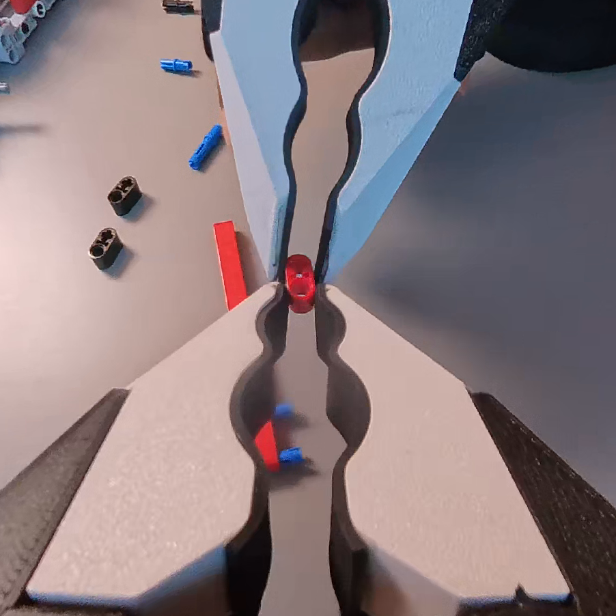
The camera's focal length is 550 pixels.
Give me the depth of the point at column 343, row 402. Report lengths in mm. Approximately 102 millimetres.
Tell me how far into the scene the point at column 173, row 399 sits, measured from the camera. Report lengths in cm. Approximately 9.3 centimetres.
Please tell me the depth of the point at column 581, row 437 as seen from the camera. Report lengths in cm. Approximately 17.9 centimetres.
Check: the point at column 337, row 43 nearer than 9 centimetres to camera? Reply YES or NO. NO.
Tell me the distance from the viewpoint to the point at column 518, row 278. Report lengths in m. Approximately 0.211 metres.
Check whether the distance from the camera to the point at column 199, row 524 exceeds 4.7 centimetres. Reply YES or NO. YES.
